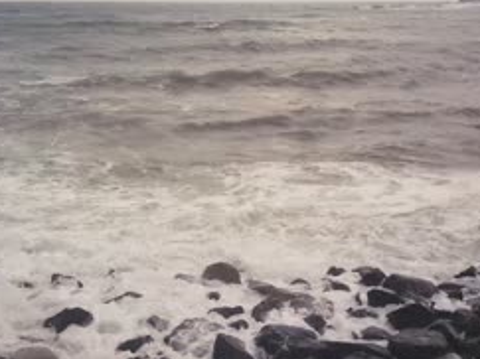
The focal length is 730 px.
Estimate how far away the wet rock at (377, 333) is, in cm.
703.9
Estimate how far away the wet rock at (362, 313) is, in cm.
758.6
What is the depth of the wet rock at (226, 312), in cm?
757.8
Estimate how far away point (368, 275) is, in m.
8.47
